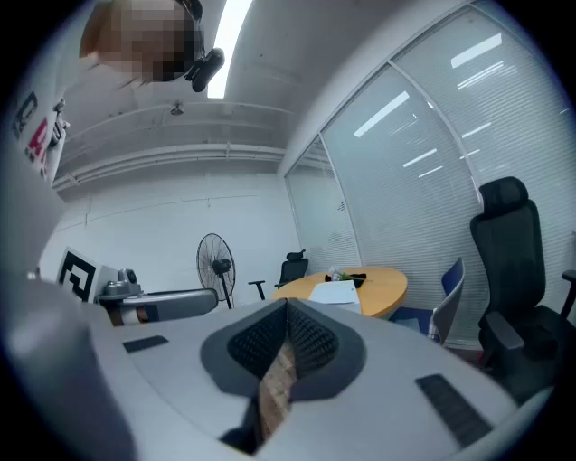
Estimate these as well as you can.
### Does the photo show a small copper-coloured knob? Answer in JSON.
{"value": false}

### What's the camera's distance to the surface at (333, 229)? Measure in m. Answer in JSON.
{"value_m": 1.58}

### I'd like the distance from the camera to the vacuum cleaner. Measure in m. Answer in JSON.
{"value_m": null}

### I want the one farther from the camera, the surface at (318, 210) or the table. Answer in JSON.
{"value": "surface at (318, 210)"}

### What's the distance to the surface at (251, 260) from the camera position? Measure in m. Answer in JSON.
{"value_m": 2.08}

